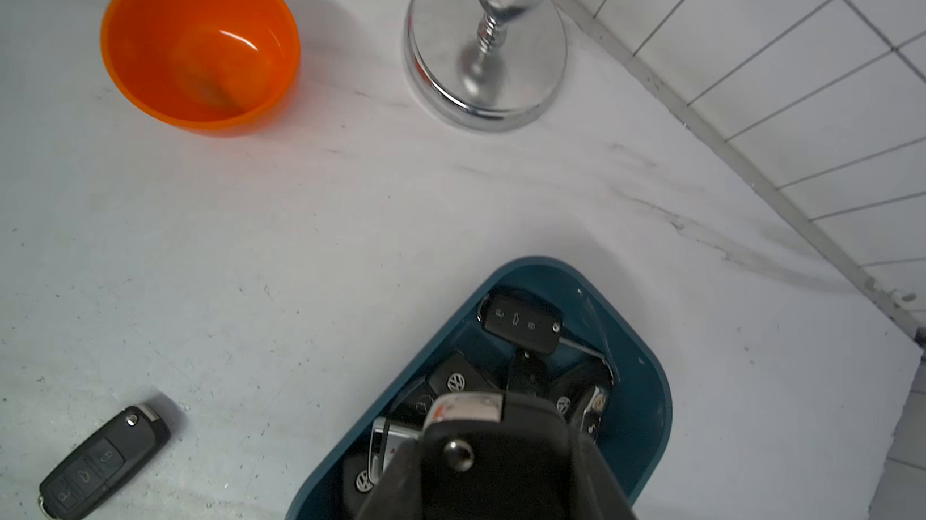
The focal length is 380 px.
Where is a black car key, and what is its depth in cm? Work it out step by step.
Pixel: (115, 451)
Opposite edges: (83, 443), (120, 487)
Size in the image = sqrt((120 - 83)^2 + (487 - 443)^2) = 57 px
Actual size: about 3.4 cm
Depth = focal length * actual size / size in the image = 380 * 3.4 / 57 = 22.7 cm
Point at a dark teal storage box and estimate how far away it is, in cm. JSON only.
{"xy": [633, 437], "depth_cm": 28.1}
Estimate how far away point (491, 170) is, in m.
0.340
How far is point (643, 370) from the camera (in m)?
0.281
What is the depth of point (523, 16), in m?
0.290
